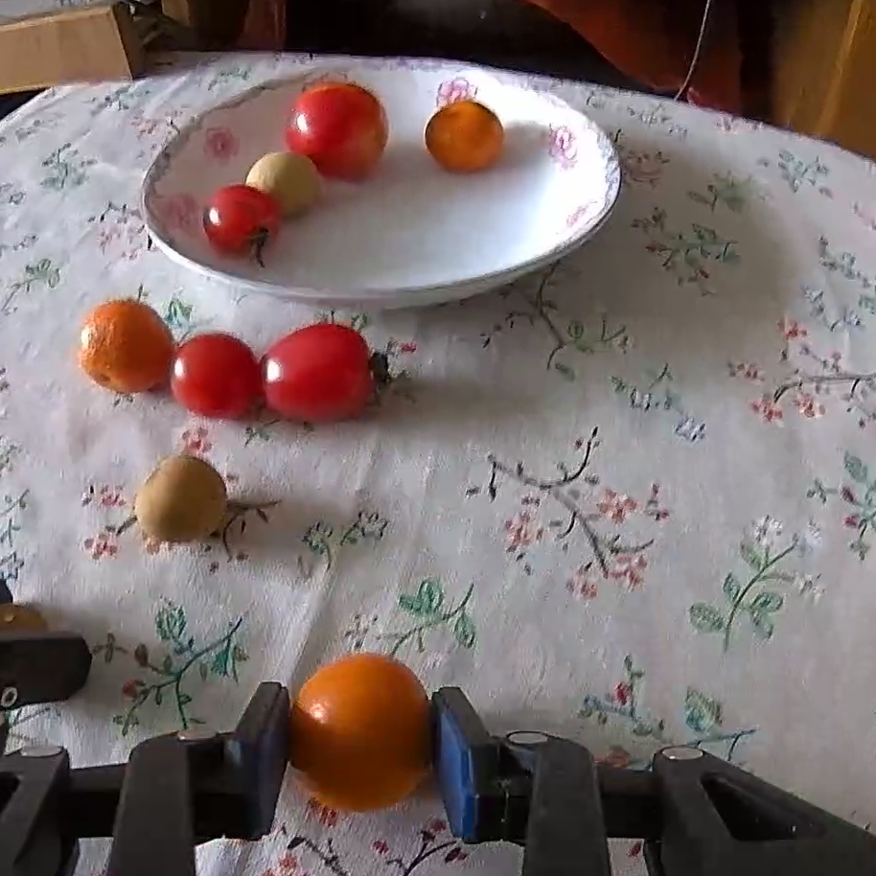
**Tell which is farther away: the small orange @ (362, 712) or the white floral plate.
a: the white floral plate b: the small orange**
a

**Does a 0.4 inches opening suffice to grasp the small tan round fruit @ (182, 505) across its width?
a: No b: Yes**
a

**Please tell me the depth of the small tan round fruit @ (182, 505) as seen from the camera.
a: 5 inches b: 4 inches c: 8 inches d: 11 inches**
c

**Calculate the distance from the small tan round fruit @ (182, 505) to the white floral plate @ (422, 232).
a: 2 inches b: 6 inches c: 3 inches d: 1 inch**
b

